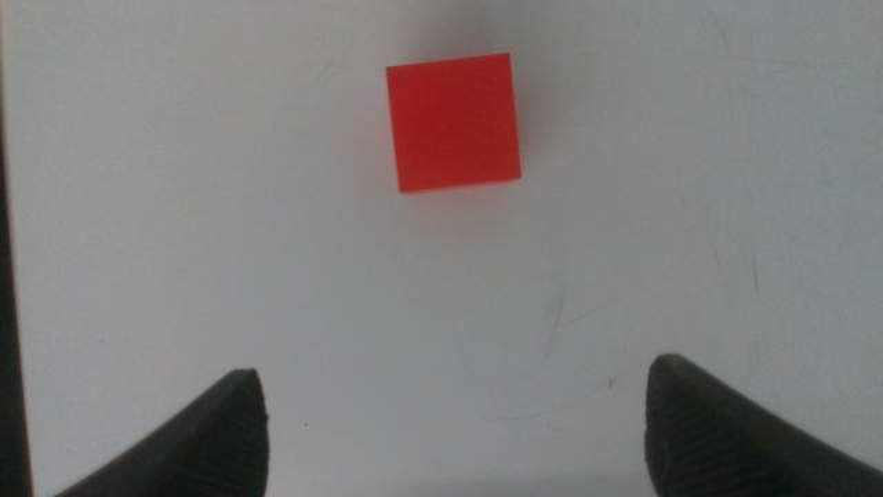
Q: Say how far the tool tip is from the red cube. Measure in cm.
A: About 14.6 centimeters
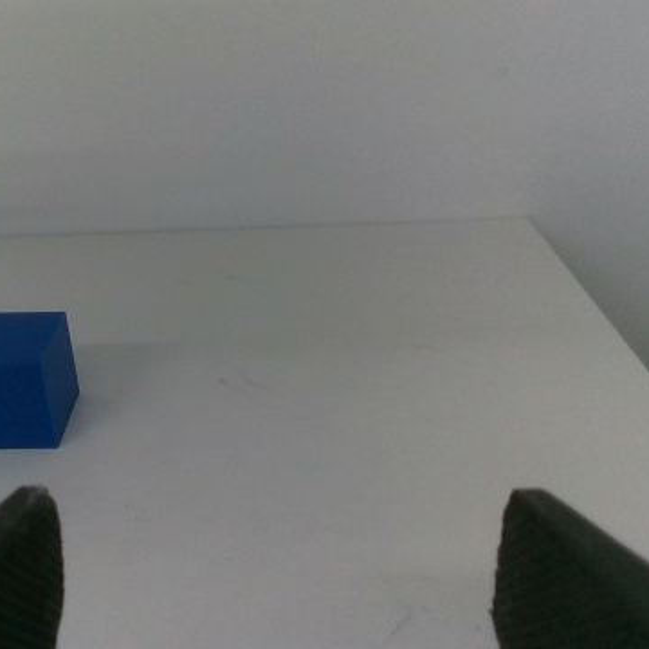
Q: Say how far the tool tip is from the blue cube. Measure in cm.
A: About 29.5 centimeters
